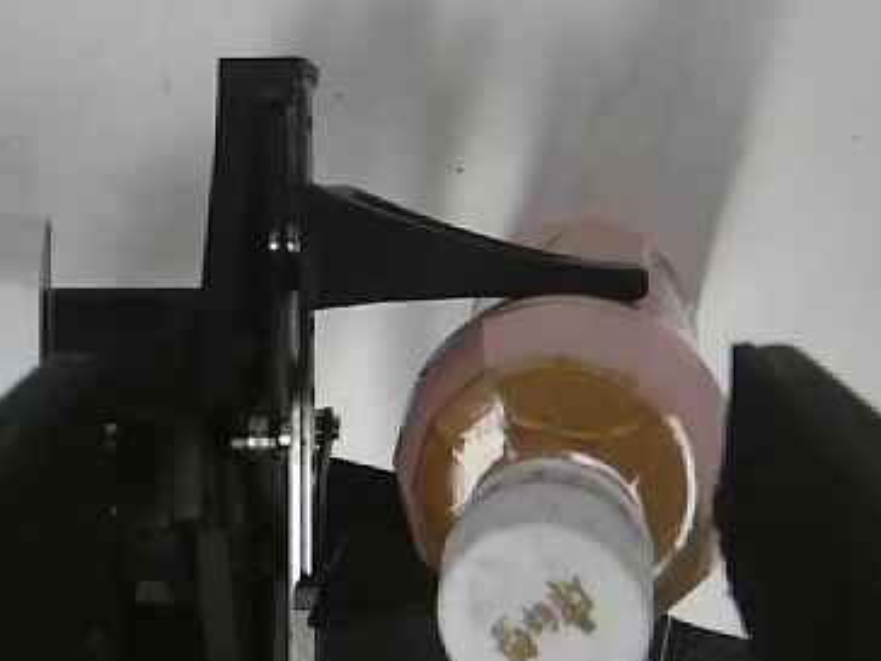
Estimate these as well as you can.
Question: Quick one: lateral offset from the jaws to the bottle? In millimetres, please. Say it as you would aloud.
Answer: Twenty-two millimetres right

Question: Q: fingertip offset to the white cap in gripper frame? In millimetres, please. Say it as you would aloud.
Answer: Eighteen millimetres right, then forty millimetres down, then twenty-six millimetres forward

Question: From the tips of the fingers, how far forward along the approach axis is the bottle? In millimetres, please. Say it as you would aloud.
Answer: Fifty-one millimetres

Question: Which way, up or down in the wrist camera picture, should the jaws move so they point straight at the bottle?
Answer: Down

